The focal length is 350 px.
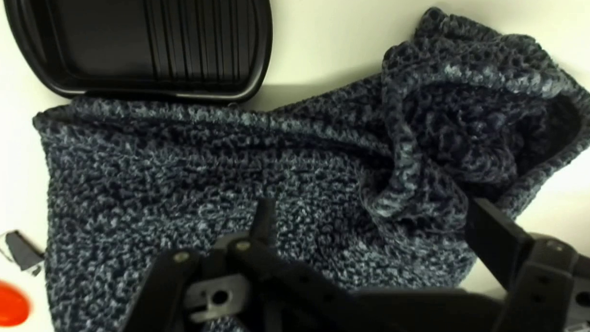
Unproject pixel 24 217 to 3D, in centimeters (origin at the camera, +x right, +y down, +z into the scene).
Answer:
(-37.3, 7.1, 49.5)

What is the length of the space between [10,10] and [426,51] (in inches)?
16.11

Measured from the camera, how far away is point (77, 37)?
1.261ft

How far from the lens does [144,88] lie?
387mm

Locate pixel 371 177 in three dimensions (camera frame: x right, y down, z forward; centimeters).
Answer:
(8.0, 1.2, 37.1)

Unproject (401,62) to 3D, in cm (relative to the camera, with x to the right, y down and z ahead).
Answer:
(10.6, -10.3, 34.9)

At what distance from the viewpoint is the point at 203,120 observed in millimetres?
368

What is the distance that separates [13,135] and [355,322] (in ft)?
1.673

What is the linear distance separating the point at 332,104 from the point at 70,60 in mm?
292

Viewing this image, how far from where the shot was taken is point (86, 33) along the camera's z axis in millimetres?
382

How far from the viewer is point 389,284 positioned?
0.427 meters

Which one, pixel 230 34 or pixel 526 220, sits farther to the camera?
pixel 526 220

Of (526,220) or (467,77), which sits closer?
(467,77)

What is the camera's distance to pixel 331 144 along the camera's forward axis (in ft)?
1.257

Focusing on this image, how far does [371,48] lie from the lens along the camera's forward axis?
38.8 centimetres

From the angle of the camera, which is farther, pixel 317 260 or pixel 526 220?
pixel 526 220

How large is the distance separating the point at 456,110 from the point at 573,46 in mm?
170

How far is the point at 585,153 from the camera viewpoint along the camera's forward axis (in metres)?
0.443

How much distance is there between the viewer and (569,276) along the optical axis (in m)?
0.091

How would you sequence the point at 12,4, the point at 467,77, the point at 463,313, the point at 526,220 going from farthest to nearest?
the point at 526,220, the point at 12,4, the point at 467,77, the point at 463,313

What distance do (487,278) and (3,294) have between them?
0.757 m

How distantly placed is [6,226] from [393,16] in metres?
0.578

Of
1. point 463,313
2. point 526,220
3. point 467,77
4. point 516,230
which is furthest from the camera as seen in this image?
point 526,220
